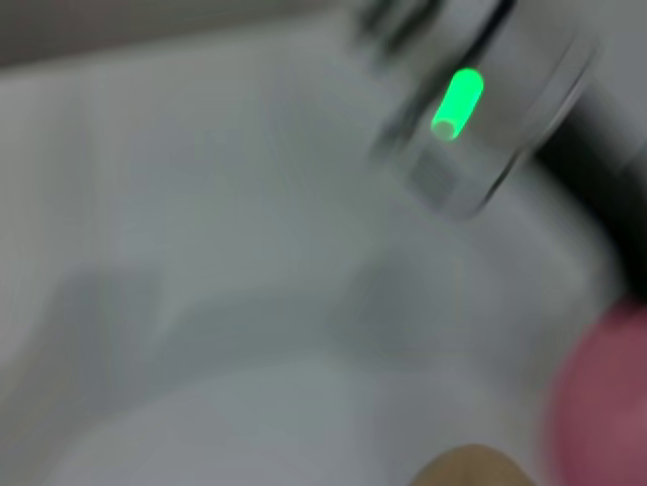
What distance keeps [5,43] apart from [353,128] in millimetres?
447

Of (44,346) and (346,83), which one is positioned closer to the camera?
(44,346)

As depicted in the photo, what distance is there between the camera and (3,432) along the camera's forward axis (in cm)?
40.5

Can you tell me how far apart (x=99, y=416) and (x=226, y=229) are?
0.184 meters

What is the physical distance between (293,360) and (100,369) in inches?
5.39

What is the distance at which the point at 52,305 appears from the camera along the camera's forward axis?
1.549ft

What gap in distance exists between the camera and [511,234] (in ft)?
1.773

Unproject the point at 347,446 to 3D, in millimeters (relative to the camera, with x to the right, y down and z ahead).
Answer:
(11, 135, 411)

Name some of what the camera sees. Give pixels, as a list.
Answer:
- pastry [470, 469]

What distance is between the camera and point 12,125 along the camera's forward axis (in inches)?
23.96

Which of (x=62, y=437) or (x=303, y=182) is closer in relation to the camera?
(x=62, y=437)

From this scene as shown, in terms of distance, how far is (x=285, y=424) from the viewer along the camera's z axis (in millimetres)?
418

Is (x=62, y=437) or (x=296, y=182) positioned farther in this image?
(x=296, y=182)

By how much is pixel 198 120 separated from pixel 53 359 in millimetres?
283

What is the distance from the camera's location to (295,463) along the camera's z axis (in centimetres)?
40.1

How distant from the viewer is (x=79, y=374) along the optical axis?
17.12 inches

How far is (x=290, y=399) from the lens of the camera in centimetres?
43.0

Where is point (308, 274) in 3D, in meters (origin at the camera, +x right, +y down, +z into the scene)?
(-0.018, 0.025, 0.501)
